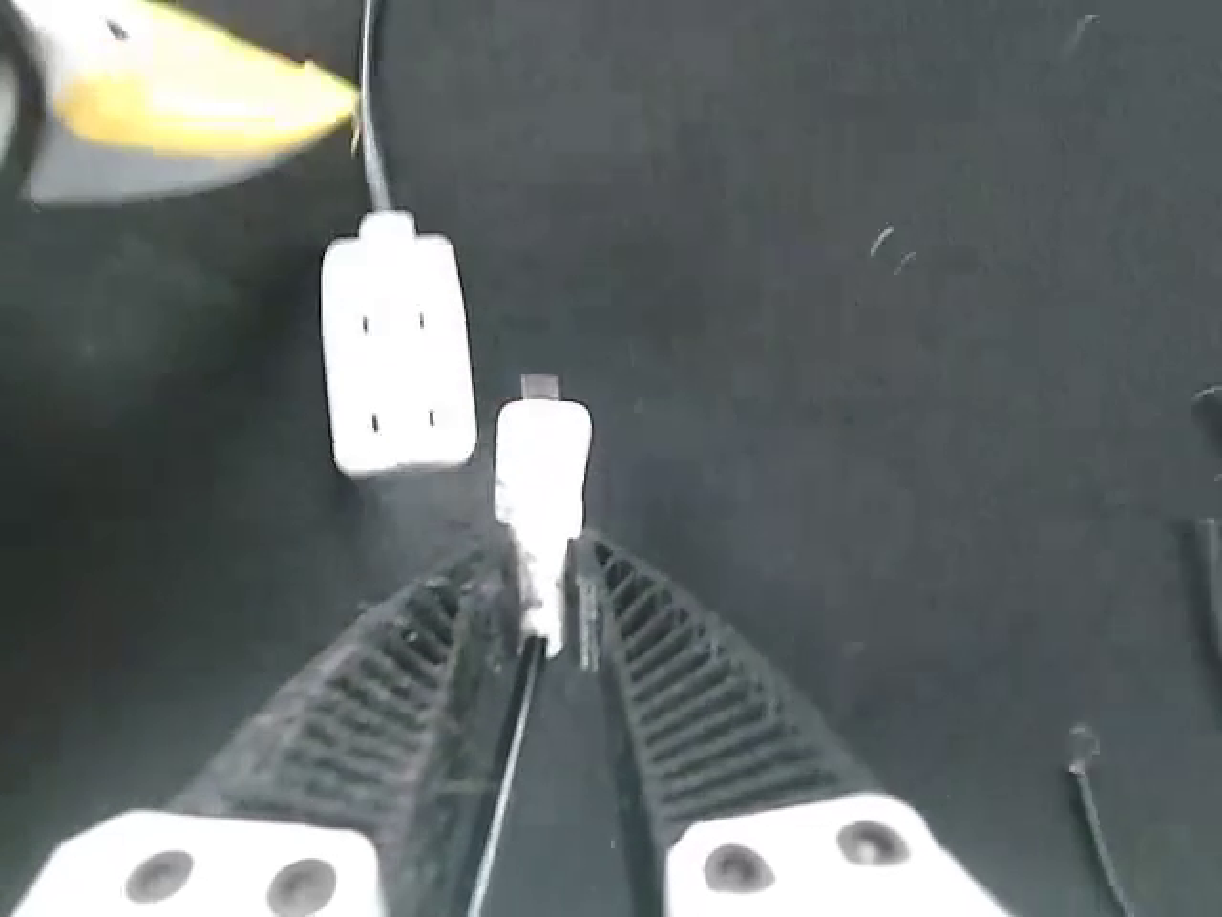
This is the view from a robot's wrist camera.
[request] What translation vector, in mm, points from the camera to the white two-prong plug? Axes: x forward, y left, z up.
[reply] (132, 9, -2)
